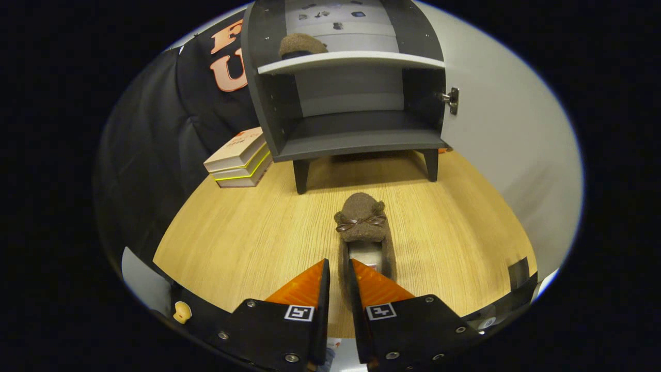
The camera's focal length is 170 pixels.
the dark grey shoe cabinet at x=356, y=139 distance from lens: 30.3 cm
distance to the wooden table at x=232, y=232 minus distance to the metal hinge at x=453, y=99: 12.3 cm
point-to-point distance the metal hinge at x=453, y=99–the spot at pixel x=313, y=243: 37.3 cm
